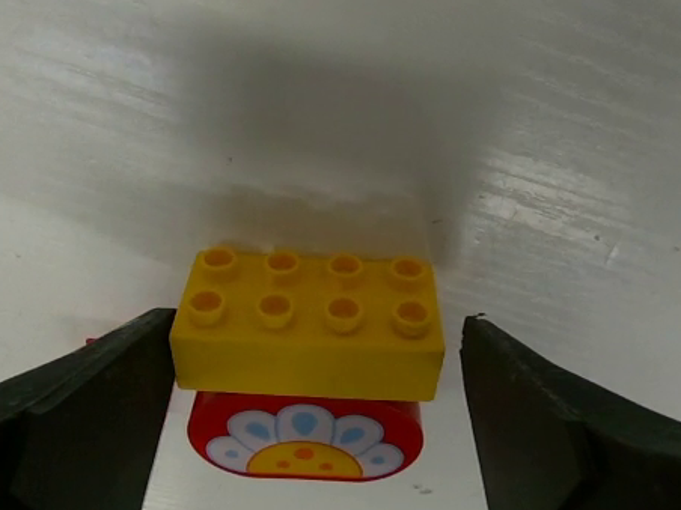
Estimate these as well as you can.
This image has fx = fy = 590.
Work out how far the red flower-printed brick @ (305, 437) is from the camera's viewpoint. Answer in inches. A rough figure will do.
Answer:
It's roughly 6 inches from the lens.
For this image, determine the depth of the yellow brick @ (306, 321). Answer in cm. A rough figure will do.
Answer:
Maybe 13 centimeters.
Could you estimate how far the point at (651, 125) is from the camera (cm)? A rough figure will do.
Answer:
The depth is 13 centimeters.
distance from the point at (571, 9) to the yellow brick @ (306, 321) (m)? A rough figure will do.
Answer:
Somewhere around 0.09 meters.
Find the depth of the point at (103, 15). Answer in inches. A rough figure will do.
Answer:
I'd say 5 inches.
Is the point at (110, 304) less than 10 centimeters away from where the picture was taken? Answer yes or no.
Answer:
no
